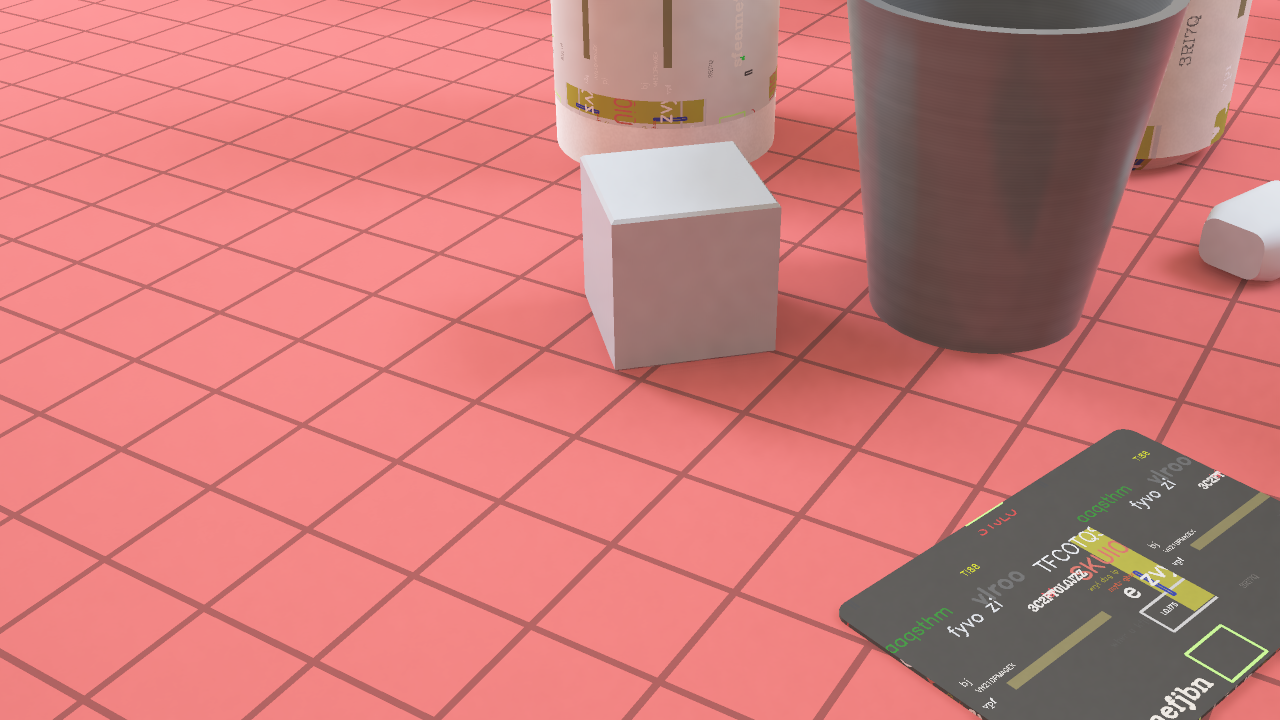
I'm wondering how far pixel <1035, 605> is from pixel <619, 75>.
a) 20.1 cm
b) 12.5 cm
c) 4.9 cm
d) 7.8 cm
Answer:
a
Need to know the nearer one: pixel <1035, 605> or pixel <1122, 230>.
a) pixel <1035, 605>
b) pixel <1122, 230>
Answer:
a
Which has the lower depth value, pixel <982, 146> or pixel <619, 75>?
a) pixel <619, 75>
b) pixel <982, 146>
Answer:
b
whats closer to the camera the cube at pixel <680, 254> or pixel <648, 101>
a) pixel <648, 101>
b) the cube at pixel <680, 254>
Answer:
b
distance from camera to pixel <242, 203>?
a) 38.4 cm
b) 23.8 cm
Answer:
a
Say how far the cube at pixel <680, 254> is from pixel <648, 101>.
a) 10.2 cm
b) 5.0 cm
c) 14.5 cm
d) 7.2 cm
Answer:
a
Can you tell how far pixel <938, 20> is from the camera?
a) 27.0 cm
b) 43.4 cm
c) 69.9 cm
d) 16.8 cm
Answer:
a
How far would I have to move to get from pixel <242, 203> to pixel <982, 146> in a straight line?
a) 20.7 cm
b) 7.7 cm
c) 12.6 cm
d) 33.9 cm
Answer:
a
